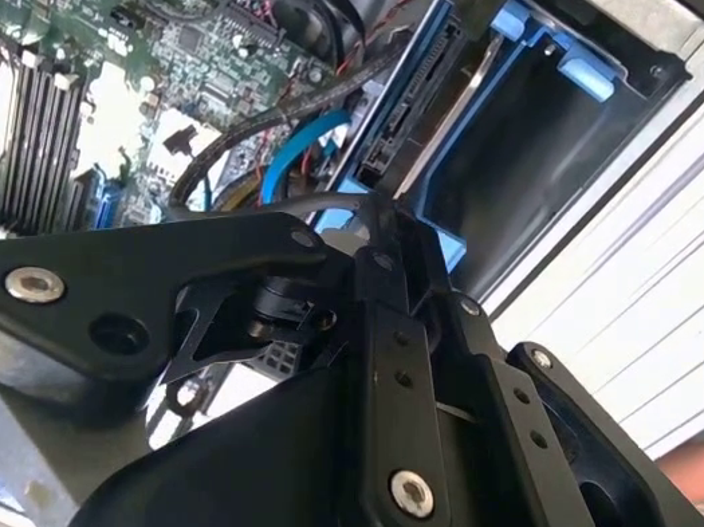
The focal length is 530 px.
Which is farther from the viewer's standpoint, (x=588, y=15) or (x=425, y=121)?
(x=425, y=121)

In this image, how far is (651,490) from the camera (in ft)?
0.278

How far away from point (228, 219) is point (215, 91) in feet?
0.785

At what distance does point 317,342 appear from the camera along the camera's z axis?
0.116m

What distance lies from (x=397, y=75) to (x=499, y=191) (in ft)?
0.288

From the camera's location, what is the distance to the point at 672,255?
1.086 ft

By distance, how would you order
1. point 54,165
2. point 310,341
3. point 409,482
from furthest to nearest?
1. point 54,165
2. point 310,341
3. point 409,482

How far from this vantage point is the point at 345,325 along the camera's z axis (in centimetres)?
10.3

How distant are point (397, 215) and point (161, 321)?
85 millimetres

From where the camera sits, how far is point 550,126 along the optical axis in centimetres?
21.7

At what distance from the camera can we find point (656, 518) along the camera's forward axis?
0.265 feet

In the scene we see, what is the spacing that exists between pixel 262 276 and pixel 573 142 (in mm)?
138

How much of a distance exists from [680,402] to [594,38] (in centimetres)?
35.9

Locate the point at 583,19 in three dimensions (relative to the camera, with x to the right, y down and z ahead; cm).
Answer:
(6.2, -6.5, 13.6)

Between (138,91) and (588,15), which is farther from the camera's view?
(138,91)

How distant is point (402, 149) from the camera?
6.97 inches

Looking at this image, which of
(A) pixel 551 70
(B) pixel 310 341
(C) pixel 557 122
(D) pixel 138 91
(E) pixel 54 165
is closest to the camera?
(B) pixel 310 341

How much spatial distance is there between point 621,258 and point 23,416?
34.9cm

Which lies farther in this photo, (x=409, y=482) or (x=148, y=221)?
(x=148, y=221)

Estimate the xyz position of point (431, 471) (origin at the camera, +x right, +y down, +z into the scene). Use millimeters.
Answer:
(10, 27, 69)

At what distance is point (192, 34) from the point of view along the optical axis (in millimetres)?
301

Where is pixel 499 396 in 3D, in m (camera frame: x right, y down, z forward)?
(0.025, 0.022, 0.088)

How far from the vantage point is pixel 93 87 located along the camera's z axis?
33.2 centimetres
